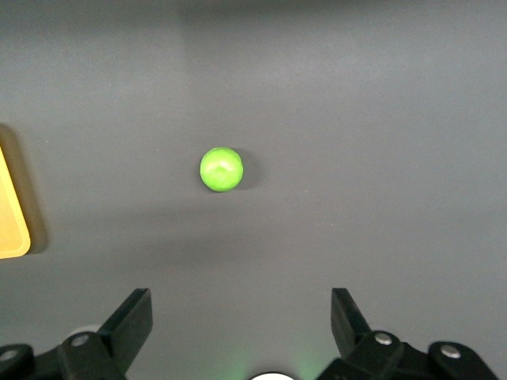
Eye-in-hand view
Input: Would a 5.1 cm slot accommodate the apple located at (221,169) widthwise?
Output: no
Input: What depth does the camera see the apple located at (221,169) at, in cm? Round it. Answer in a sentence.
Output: In camera coordinates, the apple located at (221,169) has a depth of 51 cm.
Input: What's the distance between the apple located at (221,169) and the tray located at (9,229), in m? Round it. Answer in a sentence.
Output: The Euclidean distance from the apple located at (221,169) to the tray located at (9,229) measures 0.45 m.
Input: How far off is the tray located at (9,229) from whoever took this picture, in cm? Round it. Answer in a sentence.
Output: The tray located at (9,229) appears at a camera distance of 60 cm.
